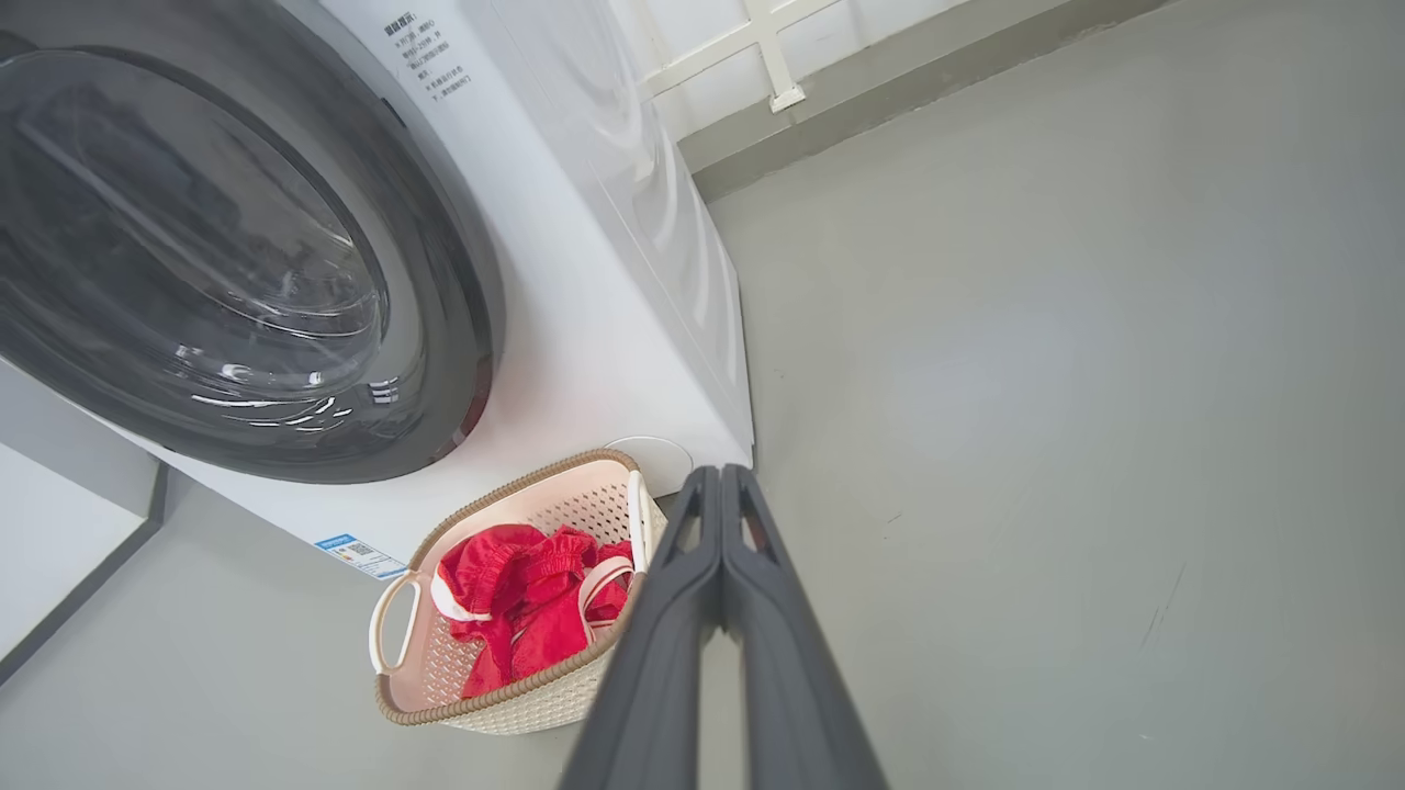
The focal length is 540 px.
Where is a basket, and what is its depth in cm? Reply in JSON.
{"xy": [587, 492], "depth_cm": 55.0}
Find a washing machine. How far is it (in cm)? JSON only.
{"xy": [280, 303], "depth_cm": 44.4}
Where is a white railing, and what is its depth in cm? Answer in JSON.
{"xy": [719, 51], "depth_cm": 97.4}
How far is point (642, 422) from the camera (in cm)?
51.5
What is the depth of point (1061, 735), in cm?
32.7
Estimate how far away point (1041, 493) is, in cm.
43.4
